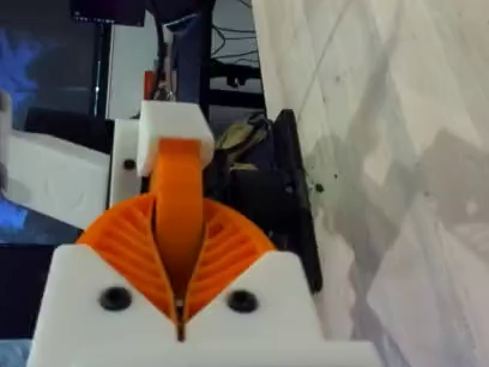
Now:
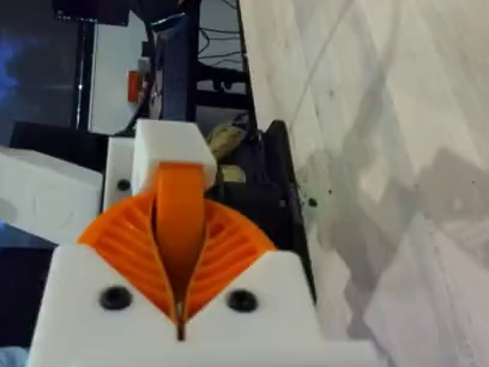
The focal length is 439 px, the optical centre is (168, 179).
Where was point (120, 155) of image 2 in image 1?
[126, 136]
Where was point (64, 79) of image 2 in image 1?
[81, 81]
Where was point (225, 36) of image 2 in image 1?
[241, 35]
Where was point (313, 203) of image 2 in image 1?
[320, 188]
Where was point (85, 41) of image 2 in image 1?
[102, 42]
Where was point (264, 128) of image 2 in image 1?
[273, 118]
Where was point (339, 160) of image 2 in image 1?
[345, 144]
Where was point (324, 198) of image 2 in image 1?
[330, 183]
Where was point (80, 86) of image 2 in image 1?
[97, 88]
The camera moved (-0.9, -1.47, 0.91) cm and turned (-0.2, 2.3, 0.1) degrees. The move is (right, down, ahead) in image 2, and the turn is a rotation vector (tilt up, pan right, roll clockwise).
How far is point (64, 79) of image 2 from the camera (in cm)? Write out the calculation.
Match in image 1: (81, 81)
Lens distortion: small
Corrected for the turn = (81, 81) rotated by (0.2, -2.3, -0.1) degrees = (62, 79)
Shift in x = 62 − 64 = -2 px, too small to triangulate
Depth ≈ 249.1 cm
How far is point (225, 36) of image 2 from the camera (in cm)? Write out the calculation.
Match in image 1: (241, 35)
Lens distortion: small
Corrected for the turn = (241, 35) rotated by (0.2, -2.3, -0.1) degrees = (223, 34)
Shift in x = 223 − 225 = -2 px, too small to triangulate
Depth ≈ 238.0 cm
